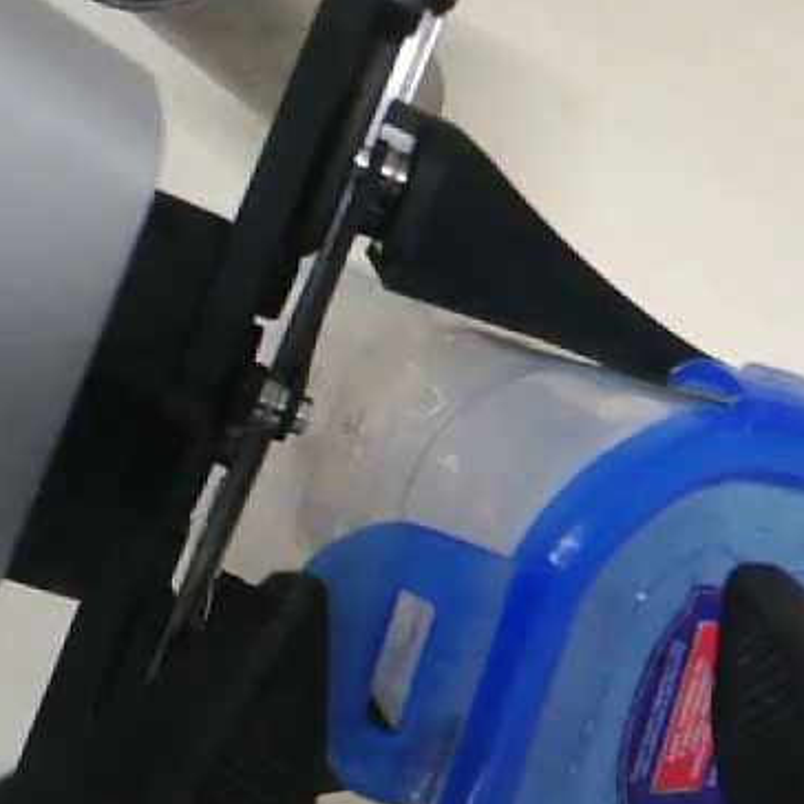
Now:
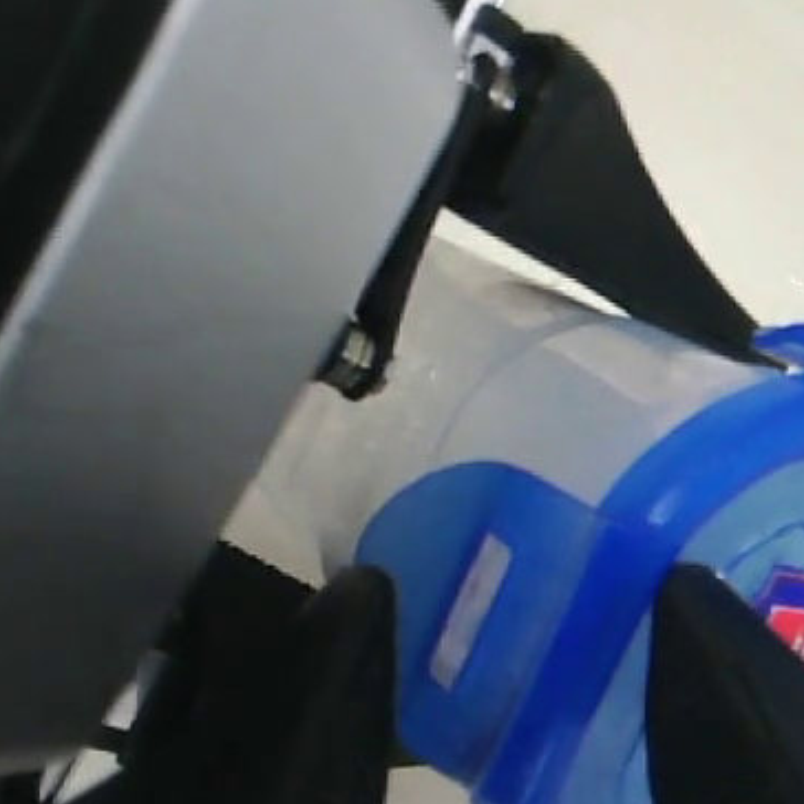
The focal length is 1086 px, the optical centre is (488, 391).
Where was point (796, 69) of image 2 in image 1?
[800, 89]
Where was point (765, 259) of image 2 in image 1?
[785, 264]
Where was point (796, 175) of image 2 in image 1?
out of view
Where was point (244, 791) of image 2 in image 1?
on the gripper
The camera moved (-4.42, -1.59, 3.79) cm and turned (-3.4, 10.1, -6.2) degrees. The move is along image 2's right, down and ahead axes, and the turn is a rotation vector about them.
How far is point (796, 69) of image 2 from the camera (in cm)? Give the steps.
In image 1: (800, 89)
Lens distortion: small
Corrected for the turn = (800, 89) rotated by (3.4, -10.1, 6.2) degrees = (638, 56)
Disparity in x = 638 − 796 = -158 px
Pixels from centre = 638 − 488 = 150 px
Depth = (focal length × move right − pixels from centre × move ahead) / disparity = (1086 × (-4.42) − 150 × 3.79) / (-158) = (-4800.12 − 568.5) / (-158) = -5368.62 / (-158) = 34.0 cm
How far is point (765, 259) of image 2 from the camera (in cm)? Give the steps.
In image 1: (785, 264)
Lens distortion: small
Corrected for the turn = (785, 264) rotated by (3.4, -10.1, 6.2) degrees = (604, 225)
Disparity in x = 604 − 765 = -161 px
Pixels from centre = 604 − 488 = 116 px
Depth = (focal length × move right − pixels from centre × move ahead) / disparity = (1086 × (-4.42) − 116 × 3.79) / (-161) = (-4800.12 − 439.64) / (-161) = -5239.76 / (-161) = 32.5 cm
